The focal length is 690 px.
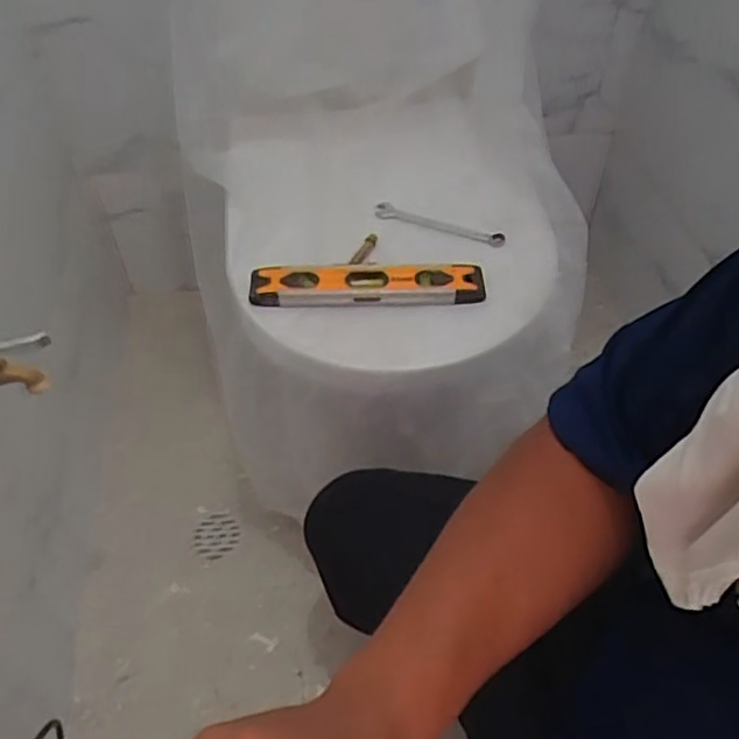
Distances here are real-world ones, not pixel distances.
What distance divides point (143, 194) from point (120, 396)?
35.3 centimetres

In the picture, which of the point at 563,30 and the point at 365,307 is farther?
the point at 563,30

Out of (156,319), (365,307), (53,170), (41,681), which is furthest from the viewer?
(156,319)

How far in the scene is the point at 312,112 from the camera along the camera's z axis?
808 millimetres

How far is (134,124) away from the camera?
1.060 metres

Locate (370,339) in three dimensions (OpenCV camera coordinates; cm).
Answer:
(0.1, -2.7, 62.1)

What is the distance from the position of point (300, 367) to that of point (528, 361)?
0.210 meters

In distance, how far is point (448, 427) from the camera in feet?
2.125

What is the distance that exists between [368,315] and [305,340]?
0.066 meters

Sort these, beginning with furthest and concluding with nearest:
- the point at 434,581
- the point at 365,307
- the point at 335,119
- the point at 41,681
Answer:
the point at 335,119, the point at 41,681, the point at 365,307, the point at 434,581

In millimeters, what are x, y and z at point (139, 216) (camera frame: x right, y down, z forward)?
(-386, -257, 1154)

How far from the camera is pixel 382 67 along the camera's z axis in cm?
105.2

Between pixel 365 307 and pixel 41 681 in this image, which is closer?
pixel 365 307

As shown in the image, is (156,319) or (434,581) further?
(156,319)

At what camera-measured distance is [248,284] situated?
67.0cm

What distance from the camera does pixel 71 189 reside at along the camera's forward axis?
101.4 centimetres

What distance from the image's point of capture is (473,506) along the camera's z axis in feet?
1.314

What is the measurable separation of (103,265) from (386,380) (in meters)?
0.732

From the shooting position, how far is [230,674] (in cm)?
81.8

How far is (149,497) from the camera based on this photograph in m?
0.984

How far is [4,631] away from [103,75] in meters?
0.707

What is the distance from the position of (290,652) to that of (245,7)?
0.812 m

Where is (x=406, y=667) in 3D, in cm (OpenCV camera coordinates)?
(1.8, 14.2, 32.9)
